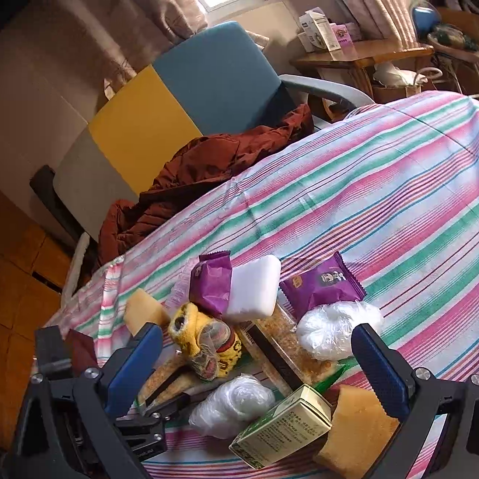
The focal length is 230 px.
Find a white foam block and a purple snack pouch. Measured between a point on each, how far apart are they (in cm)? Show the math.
White foam block: pixel (254, 280), depth ≈ 19.7 cm
Purple snack pouch: pixel (328, 283), depth ≈ 17.4 cm
Gap in the image plane ≈ 5.9 cm
Depth gap = 19.7 − 17.4 = 2.3 cm
Total distance = √(gap in the image plane² + depth gap²) = √(5.9² + 2.3²) = 6.3 cm
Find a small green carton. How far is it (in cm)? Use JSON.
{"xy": [301, 418], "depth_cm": 11.2}
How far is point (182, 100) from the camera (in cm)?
65.6
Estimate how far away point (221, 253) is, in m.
0.209
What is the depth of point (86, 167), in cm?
72.9
